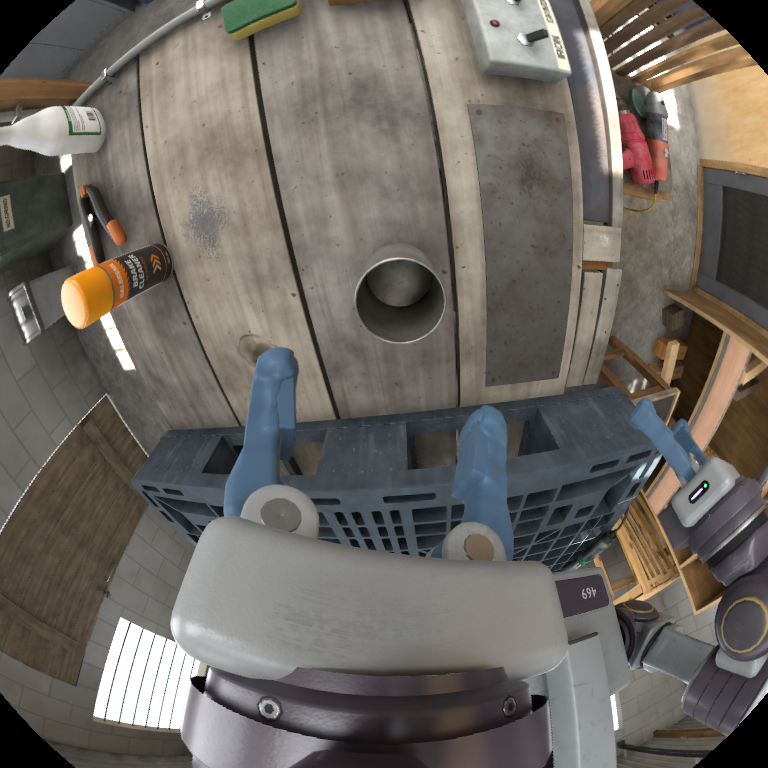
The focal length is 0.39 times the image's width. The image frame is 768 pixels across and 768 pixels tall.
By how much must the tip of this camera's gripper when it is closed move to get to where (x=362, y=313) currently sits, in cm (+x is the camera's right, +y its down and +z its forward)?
(-2.2, -7.6, 16.8)

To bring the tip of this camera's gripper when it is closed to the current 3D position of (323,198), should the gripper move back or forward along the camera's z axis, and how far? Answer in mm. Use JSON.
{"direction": "forward", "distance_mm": 181}

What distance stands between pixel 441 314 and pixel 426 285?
10.6 cm

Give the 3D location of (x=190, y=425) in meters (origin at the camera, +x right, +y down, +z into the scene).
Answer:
(-0.406, 0.087, 0.528)

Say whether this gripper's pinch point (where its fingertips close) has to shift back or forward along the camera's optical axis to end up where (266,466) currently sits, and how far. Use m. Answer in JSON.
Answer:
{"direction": "back", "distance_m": 0.053}

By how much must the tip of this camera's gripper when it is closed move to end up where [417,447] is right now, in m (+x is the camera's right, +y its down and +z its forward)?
(0.060, 0.109, 0.404)

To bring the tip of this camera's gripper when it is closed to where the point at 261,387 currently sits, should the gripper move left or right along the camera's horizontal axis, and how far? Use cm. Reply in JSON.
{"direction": "left", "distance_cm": 4.1}

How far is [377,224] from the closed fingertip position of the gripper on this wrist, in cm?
28.1

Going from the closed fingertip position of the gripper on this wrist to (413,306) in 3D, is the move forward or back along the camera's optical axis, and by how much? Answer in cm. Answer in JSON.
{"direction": "forward", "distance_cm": 24.4}

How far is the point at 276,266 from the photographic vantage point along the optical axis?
0.35m

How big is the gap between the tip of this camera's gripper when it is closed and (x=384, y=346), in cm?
29.9

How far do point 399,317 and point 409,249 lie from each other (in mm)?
83

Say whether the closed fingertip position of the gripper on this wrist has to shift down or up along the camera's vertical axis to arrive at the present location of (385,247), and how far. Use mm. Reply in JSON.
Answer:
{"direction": "up", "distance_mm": 165}

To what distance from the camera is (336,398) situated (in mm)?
470

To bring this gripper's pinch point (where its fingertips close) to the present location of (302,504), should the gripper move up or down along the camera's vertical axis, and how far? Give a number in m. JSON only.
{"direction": "down", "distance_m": 0.022}

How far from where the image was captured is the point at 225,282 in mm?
364

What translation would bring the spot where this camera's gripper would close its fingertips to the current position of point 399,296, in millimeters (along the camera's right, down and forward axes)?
(20, -119, 249)

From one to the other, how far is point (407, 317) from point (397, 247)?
0.08 meters

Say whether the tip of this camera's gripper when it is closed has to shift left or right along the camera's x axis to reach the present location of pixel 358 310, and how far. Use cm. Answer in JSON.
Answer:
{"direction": "left", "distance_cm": 2.5}

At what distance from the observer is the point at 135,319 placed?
39.3cm
